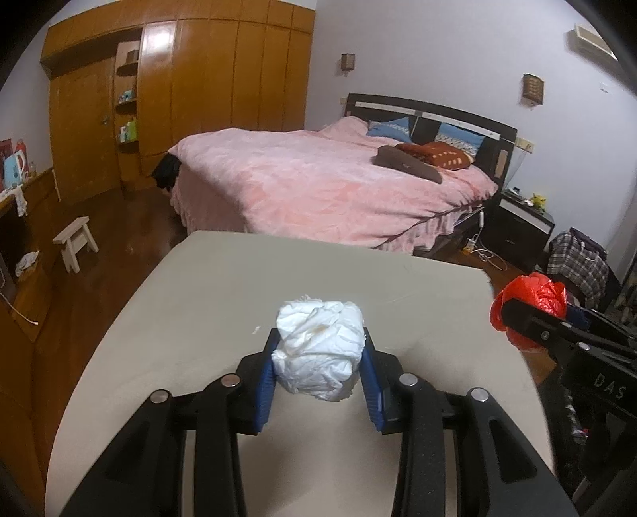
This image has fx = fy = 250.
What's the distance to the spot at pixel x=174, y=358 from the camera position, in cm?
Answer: It's about 22.1 cm away.
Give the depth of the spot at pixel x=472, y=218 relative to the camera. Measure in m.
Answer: 1.286 m or so.
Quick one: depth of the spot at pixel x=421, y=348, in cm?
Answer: Around 26.3 cm.
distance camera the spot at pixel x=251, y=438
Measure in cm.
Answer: 16.9 cm, roughly.
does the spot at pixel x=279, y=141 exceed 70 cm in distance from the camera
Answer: yes
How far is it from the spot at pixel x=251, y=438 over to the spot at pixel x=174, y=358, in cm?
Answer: ~12.1 cm
